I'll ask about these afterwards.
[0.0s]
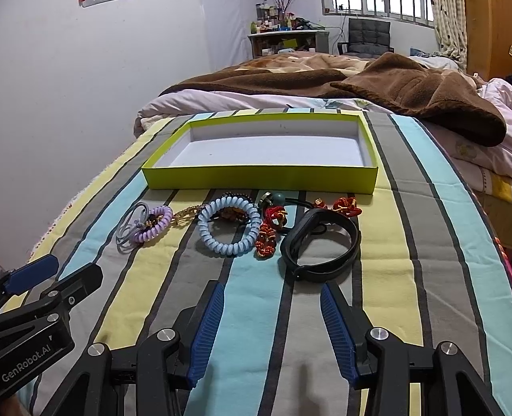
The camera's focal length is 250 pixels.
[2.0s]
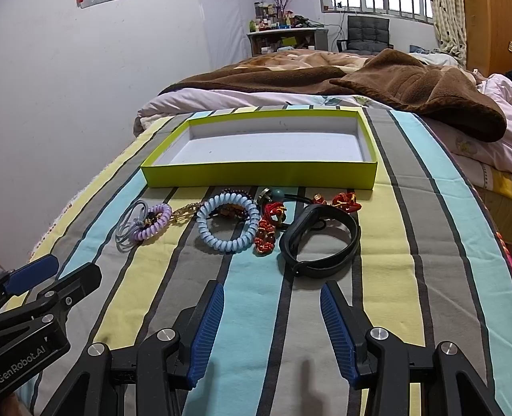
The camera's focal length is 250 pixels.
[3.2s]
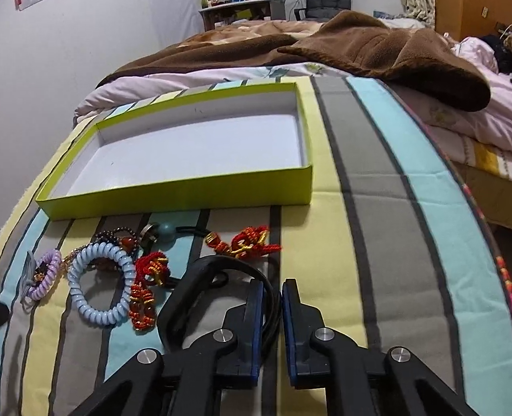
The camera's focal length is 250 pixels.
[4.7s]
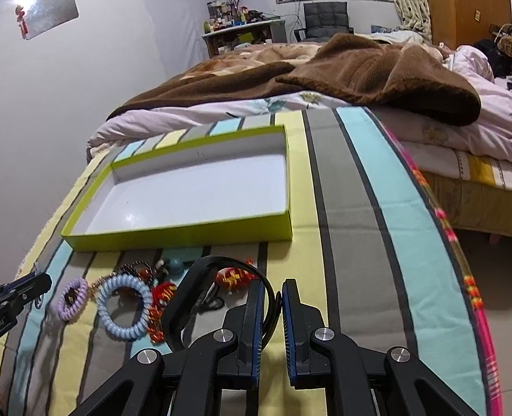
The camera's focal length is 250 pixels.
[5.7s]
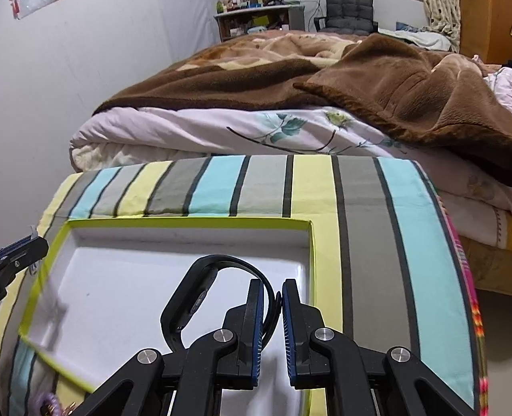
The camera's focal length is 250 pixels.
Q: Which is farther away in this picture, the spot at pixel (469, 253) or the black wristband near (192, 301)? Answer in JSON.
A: {"value": "spot at pixel (469, 253)"}
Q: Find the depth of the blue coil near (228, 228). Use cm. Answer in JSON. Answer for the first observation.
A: {"value_cm": 23.2}
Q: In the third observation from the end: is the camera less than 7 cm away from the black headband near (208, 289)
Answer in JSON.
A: {"value": false}
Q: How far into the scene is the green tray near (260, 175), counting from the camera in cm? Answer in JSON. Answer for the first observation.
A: {"value_cm": 25.7}
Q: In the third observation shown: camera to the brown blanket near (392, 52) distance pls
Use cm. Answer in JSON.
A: {"value_cm": 41.0}
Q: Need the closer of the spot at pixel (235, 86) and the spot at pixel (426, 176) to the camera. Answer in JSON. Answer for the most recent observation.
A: {"value": "spot at pixel (426, 176)"}
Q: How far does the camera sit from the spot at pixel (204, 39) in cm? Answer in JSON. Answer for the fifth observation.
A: {"value_cm": 177.7}
